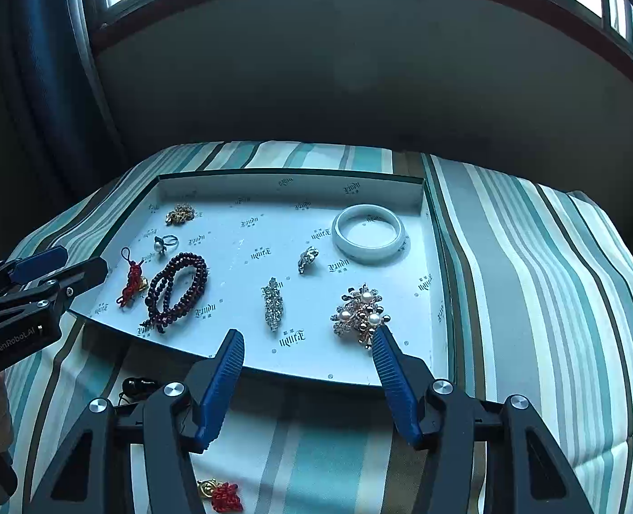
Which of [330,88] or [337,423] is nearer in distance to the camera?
[337,423]

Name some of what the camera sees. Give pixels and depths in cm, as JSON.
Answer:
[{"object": "red knot charm", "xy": [223, 495], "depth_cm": 11.2}]

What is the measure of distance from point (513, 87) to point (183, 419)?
0.750m

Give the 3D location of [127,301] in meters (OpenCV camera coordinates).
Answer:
(-0.179, 0.041, 0.216)

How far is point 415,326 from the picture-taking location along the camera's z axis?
0.193 metres

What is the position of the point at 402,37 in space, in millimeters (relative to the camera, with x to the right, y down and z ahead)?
(185, -463, 422)

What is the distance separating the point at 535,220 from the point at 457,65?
0.389 metres

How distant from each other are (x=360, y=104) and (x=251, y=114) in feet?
0.908

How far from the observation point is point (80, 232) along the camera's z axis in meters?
0.325

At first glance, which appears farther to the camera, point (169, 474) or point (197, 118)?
point (197, 118)

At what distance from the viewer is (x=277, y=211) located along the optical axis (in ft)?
0.952

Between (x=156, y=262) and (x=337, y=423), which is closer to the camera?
(x=337, y=423)

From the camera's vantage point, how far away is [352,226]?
0.882ft

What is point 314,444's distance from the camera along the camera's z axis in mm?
143

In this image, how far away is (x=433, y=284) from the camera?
20.6cm

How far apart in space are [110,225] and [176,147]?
24.5 centimetres

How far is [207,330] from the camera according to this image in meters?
0.199

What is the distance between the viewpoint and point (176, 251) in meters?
0.261
